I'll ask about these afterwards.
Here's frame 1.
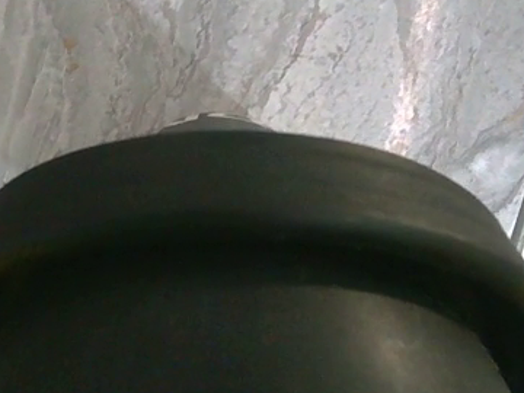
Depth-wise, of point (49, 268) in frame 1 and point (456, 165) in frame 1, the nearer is point (49, 268) in frame 1.
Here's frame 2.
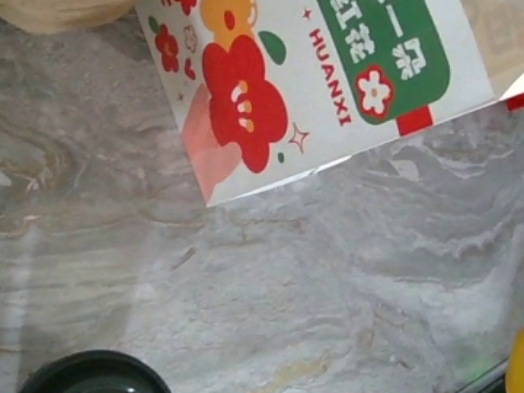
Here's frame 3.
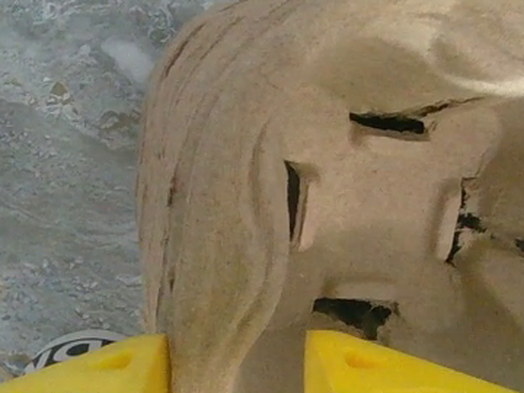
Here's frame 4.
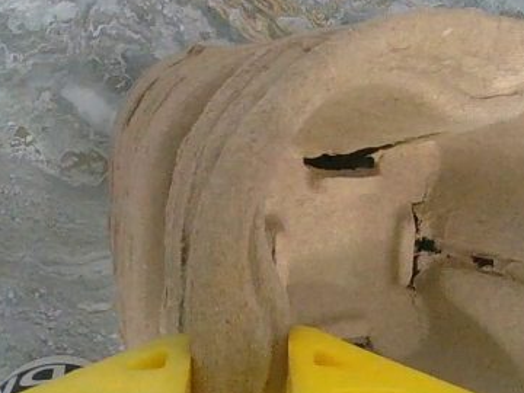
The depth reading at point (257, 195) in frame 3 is 83 mm.
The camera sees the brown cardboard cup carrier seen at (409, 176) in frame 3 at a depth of 137 mm.
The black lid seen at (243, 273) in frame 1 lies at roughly 55 mm from the camera.
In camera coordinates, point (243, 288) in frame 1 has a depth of 53 mm.
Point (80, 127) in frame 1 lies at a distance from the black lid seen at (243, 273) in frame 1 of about 154 mm.
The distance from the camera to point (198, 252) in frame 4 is 86 mm.
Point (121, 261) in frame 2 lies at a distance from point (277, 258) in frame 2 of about 128 mm.
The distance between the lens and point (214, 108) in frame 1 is 196 mm.
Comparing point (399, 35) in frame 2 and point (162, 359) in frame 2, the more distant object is point (162, 359) in frame 2.
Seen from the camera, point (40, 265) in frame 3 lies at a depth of 236 mm.
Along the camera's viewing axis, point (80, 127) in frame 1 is 193 mm out.
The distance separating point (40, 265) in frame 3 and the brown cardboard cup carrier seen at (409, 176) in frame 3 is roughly 165 mm.
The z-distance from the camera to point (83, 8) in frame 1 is 181 mm.
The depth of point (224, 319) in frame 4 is 85 mm.
